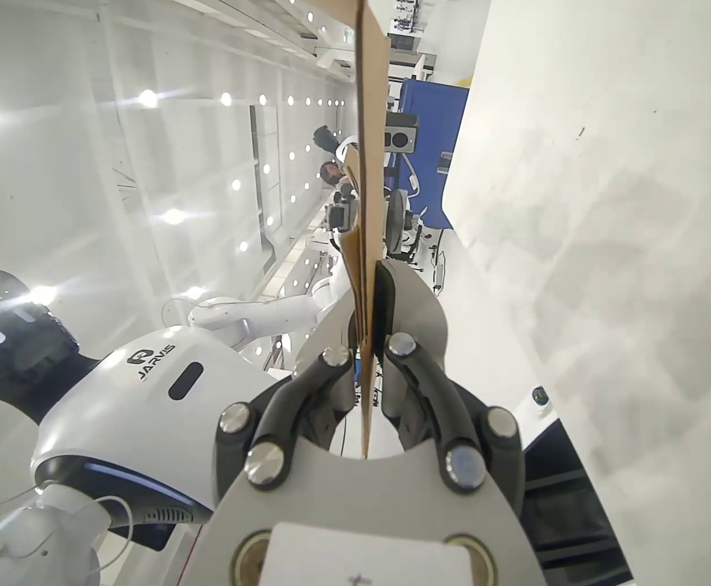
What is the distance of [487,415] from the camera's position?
2.85 inches

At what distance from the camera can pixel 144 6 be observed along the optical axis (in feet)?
9.645

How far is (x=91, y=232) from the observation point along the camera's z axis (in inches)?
123.13

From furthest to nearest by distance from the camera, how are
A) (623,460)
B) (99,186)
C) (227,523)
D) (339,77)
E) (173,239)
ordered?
(339,77), (173,239), (99,186), (623,460), (227,523)

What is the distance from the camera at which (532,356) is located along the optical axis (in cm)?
27.2

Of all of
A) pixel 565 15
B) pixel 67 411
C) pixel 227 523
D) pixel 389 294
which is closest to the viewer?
pixel 227 523

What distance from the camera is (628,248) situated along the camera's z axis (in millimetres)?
181

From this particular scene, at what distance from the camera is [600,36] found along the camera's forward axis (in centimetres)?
21.6

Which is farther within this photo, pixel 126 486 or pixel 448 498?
pixel 126 486

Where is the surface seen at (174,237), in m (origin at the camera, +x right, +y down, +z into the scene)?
(-2.750, -0.860, 4.124)

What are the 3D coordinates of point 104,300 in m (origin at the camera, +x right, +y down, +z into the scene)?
(-3.221, 0.108, 3.412)

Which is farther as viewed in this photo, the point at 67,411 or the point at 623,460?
the point at 67,411

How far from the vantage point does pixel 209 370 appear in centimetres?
45.5

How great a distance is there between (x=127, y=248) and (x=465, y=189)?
4.488 meters

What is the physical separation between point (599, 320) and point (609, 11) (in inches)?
10.99

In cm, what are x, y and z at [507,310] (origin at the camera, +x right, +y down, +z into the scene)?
(18.4, 2.0, 32.6)

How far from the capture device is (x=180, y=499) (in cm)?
36.5

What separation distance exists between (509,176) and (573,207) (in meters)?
0.148

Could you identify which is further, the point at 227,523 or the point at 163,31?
the point at 163,31

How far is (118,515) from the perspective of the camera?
351mm

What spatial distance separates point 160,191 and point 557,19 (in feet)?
15.556

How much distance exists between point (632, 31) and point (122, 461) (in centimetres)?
67.9

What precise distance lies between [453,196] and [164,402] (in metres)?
0.643
